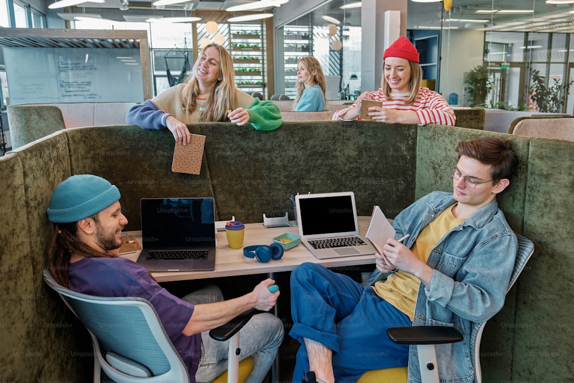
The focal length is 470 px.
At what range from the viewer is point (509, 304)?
1727mm

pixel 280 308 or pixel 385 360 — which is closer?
pixel 385 360

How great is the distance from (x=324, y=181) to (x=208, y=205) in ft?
2.49

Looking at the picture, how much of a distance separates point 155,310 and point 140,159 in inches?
49.4

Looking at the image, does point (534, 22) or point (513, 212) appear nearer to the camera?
point (513, 212)

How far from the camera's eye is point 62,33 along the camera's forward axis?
536 cm

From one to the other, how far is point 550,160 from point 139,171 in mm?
1840

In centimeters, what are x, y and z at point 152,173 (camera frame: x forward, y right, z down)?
(244, -69, -9)

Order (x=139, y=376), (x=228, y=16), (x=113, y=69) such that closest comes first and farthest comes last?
1. (x=139, y=376)
2. (x=113, y=69)
3. (x=228, y=16)

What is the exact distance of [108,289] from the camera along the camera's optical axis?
55.5 inches

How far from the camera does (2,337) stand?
1.16 m

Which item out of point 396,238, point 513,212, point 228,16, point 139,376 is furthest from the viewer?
point 228,16

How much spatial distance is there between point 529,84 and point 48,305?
7317mm

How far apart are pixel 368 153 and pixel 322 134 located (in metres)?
0.28

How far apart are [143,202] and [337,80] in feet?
20.7

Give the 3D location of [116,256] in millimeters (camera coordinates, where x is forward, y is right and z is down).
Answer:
(1612, -580, 220)

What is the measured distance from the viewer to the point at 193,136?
2.37 metres

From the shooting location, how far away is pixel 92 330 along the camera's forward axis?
1.46 m

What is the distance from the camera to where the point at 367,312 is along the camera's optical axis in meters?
1.82

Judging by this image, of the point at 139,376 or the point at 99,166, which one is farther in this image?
the point at 99,166

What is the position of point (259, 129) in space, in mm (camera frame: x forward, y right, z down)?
(2482, -143, -324)

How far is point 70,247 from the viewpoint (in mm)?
1471

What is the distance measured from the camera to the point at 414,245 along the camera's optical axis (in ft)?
6.30
